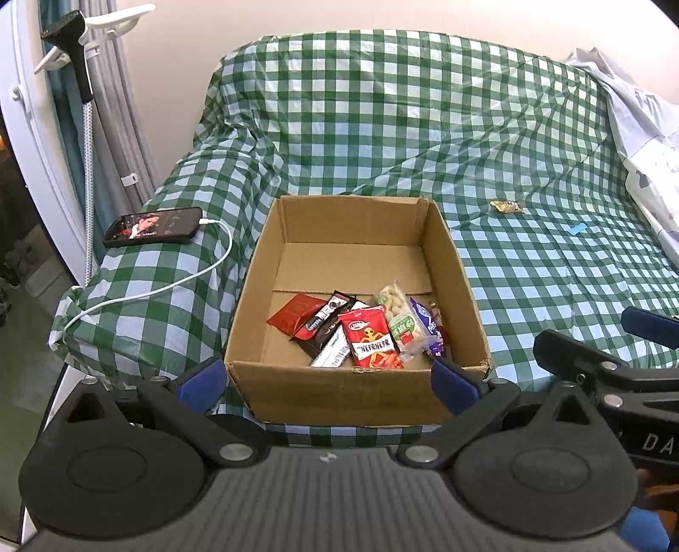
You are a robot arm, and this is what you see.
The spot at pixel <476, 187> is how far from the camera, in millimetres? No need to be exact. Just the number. 721
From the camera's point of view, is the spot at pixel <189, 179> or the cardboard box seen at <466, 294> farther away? spot at pixel <189, 179>
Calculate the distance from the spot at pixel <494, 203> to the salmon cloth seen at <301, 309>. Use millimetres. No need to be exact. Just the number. Not in the image.
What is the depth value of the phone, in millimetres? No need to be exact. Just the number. 424
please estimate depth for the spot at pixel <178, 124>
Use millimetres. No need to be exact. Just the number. 880
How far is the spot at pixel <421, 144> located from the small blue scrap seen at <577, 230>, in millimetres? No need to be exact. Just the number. 489
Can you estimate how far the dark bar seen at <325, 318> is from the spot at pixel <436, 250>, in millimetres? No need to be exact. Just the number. 217
